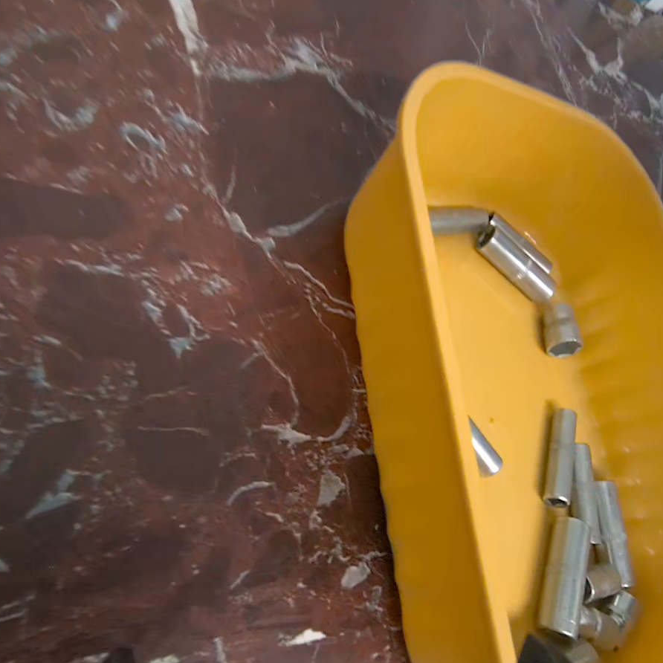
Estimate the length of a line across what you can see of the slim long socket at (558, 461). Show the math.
True size ≈ 4.7 cm
Edges: (557, 508), (561, 409)
Apparent size = √((561 - 557)² + (508 - 409)²) = 99 px
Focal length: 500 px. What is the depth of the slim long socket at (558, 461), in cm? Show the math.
Distance = focal length × true size / apparent size = 500 × 4.7 / 99 = 23.7 cm
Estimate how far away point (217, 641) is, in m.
0.161
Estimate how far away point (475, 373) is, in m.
0.243
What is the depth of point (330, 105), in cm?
24.8
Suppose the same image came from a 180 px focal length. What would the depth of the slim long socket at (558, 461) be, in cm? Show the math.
Distance = focal length × true size / apparent size = 180 × 4.7 / 99 = 8.5 cm
